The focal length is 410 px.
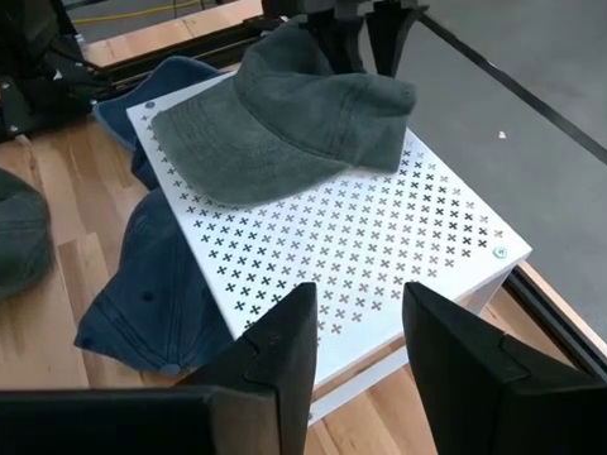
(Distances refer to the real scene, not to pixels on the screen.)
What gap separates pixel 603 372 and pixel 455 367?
39.3 cm

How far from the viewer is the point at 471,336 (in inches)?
2.81

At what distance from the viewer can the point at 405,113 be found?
0.330m

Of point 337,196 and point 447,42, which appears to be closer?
point 337,196

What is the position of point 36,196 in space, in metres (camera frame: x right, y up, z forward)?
(-0.327, 0.038, 0.518)

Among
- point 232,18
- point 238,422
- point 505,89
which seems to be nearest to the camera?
point 238,422

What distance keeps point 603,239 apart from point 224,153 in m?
1.549

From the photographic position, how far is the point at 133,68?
65.4 cm

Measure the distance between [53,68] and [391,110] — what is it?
502 mm

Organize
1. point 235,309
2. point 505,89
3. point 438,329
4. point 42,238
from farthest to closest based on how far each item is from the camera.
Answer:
point 505,89 → point 42,238 → point 235,309 → point 438,329

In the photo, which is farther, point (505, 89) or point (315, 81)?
point (505, 89)

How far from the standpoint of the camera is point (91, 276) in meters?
0.463

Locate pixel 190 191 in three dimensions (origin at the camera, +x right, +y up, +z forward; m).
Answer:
(-0.092, 0.030, 0.342)

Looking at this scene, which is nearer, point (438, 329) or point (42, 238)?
point (438, 329)

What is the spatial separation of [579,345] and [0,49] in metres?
0.730

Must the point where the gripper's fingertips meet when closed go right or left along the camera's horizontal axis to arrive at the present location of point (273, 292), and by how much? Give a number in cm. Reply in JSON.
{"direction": "left", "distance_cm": 3.7}

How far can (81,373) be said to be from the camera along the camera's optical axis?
403 millimetres

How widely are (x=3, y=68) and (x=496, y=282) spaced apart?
0.633 m

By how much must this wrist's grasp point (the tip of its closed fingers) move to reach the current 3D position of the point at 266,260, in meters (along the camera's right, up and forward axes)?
(-0.043, -0.006, 0.194)

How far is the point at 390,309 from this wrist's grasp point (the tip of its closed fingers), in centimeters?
17.5

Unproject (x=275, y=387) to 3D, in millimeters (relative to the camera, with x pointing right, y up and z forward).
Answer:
(-4, -22, 57)

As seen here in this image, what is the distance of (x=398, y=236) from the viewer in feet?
1.004

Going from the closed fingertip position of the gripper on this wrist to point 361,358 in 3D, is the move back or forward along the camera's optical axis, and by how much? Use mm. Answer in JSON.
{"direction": "forward", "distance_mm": 151}

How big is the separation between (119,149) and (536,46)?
223.7 centimetres

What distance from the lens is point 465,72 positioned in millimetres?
1953

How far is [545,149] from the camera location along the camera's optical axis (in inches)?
64.50

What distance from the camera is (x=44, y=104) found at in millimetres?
585
